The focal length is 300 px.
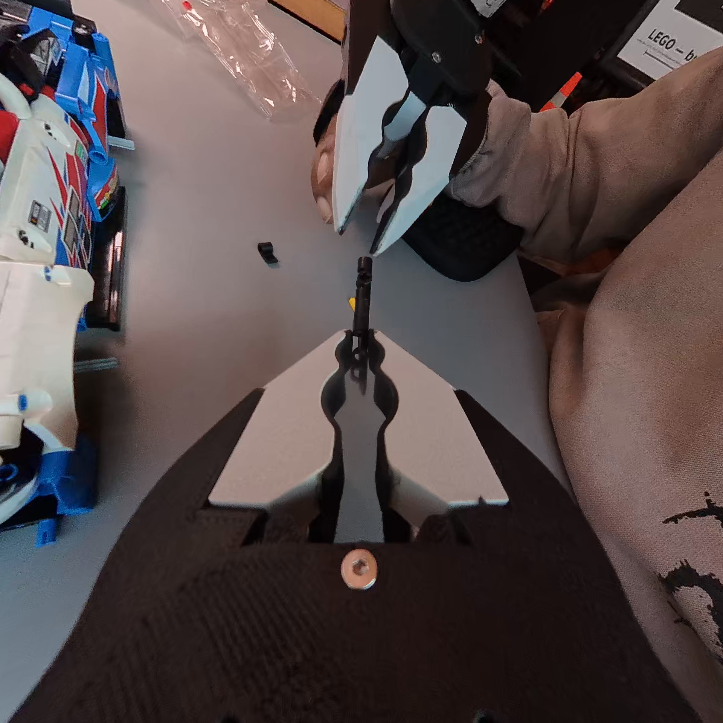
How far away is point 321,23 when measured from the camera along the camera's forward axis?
1.406 ft

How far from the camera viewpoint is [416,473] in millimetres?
70

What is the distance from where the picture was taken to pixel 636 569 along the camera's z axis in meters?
0.180

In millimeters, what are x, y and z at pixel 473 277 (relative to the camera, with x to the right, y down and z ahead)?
(106, -80, 288)

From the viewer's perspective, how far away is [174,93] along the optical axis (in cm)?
24.9

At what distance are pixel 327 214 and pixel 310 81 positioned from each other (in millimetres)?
291

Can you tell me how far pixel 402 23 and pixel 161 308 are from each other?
0.197 metres

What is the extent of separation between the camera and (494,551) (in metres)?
0.056

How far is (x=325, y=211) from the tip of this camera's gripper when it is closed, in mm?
90

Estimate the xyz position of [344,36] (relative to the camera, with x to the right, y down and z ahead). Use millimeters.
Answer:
(-9, -169, 158)

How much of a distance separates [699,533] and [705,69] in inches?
14.04

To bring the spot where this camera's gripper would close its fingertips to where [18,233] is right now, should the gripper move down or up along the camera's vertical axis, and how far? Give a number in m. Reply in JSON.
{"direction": "up", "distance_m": 0.031}

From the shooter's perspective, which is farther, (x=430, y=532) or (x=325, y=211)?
(x=325, y=211)

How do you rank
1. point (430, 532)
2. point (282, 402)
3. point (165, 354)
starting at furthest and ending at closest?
point (165, 354)
point (282, 402)
point (430, 532)

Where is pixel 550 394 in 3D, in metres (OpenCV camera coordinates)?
(0.158, 0.027, 0.253)

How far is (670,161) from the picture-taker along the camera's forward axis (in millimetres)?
268

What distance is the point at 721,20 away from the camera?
17.37 inches

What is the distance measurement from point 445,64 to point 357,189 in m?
0.096

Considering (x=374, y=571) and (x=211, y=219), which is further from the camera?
(x=211, y=219)

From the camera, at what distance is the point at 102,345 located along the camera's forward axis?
143 millimetres

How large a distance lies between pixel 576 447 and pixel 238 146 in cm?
35.1

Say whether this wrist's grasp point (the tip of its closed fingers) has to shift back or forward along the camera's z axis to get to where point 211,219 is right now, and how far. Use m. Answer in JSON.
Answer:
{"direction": "forward", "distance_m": 0.051}

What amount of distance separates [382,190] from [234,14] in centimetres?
22.7

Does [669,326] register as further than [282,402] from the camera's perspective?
Yes

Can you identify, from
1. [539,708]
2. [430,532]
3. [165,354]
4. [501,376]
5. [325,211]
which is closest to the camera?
[539,708]

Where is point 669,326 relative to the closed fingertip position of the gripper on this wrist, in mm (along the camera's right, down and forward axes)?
(212, -10, 56)

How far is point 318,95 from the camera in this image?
1.139ft
